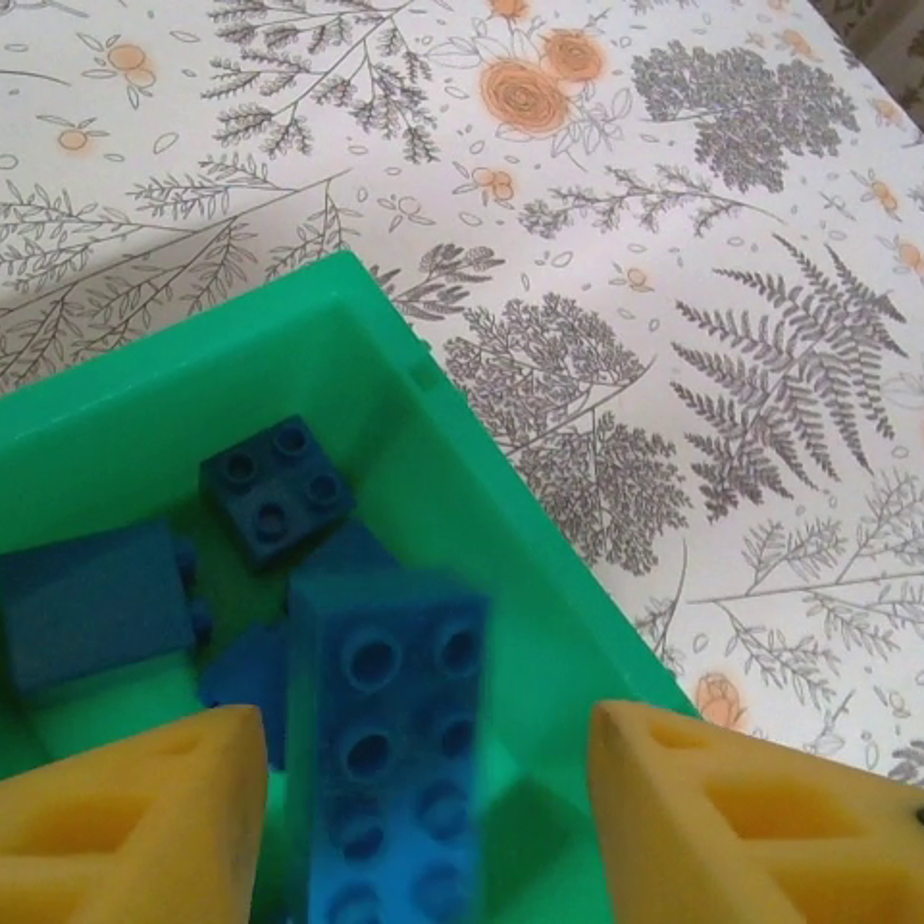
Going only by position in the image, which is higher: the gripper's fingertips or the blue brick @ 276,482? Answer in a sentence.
The blue brick @ 276,482 is higher in the image.
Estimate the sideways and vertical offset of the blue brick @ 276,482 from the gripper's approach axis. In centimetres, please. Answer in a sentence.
It's 3.9 cm left and 2.0 cm down in the gripper's frame.
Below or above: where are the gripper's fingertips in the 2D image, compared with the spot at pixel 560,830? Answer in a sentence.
In the 2D image, the gripper's fingertips are above the spot at pixel 560,830.
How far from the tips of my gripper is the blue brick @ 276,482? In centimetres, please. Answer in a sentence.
The gap is 11.7 cm.
